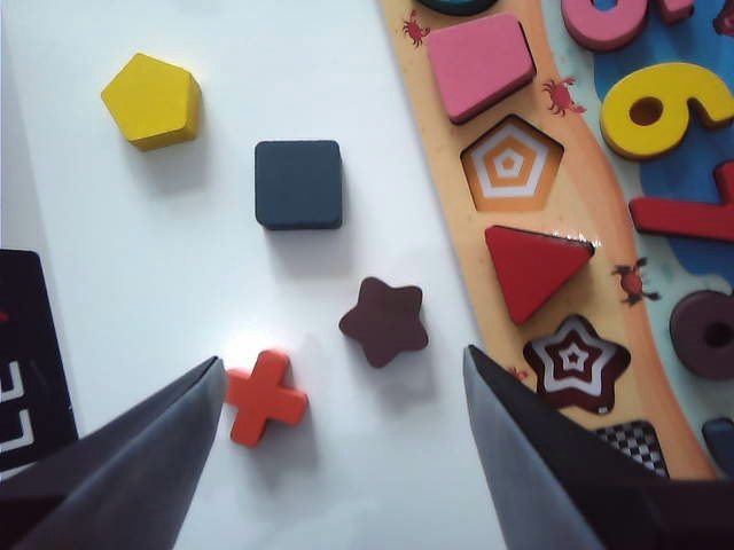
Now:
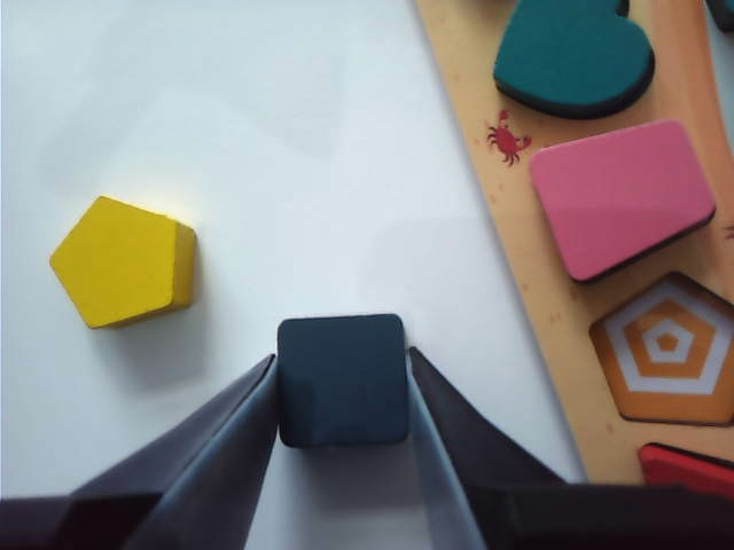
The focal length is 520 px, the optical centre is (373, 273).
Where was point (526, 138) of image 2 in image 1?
[427, 28]
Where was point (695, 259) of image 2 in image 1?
[524, 105]
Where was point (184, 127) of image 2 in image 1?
[195, 15]
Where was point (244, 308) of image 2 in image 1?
[233, 141]
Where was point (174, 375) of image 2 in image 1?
[183, 185]
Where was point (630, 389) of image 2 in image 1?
[484, 195]
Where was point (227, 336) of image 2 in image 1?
[221, 160]
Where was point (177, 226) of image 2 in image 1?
[189, 76]
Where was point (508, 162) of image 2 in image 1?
[415, 45]
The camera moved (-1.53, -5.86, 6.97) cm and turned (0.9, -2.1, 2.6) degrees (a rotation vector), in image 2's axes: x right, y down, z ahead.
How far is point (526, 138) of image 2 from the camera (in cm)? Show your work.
In image 1: (427, 28)
Lens distortion: small
Corrected for the turn = (427, 28) rotated by (-0.9, 2.1, -2.6) degrees = (435, 34)
Shift in y = 34 - 138 = -104 px
Pixels from centre = 34 - 273 = -239 px
Depth = (focal length * move down - pixels from centre * move ahead) / shift = (520 * (-5.86) - (-239) * 6.97) / (-104) = (-3047.2 - (-1665.83)) / (-104) = -1381.37 / (-104) = 13.3 cm
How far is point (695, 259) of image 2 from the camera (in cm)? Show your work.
In image 1: (524, 105)
Lens distortion: small
Corrected for the turn = (524, 105) rotated by (-0.9, 2.1, -2.6) degrees = (536, 105)
Shift in x = 536 - 695 = -159 px
Pixels from centre = 536 - 373 = 163 px
Depth = (focal length * move right - pixels from centre * move ahead) / shift = (520 * (-1.53) - 163 * 6.97) / (-159) = (-795.6 - 1136.11) / (-159) = -1931.71 / (-159) = 12.1 cm
